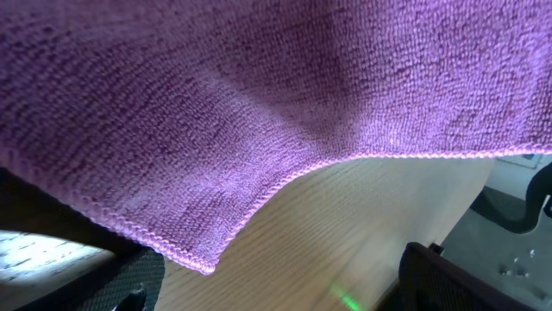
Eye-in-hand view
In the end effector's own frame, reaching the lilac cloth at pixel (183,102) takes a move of 1 inch to the left, 2 inches up and 0 inches forward.
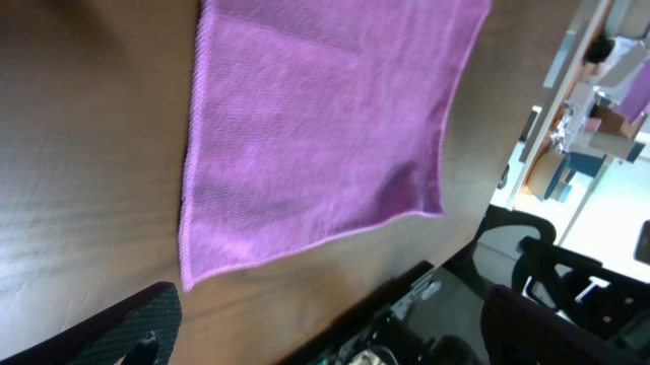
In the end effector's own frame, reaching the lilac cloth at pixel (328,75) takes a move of 0 inches to the right, 1 inch up and 7 inches forward.
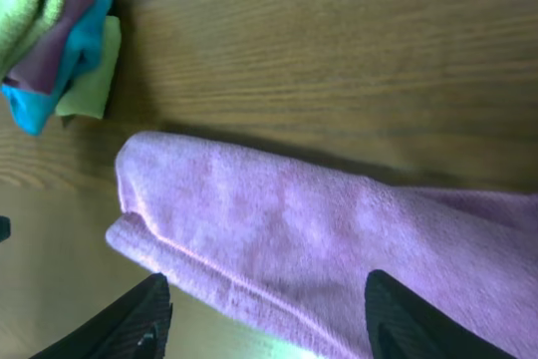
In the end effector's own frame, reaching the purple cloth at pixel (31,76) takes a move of 8 inches to the left, 1 inch up and 9 inches forward.
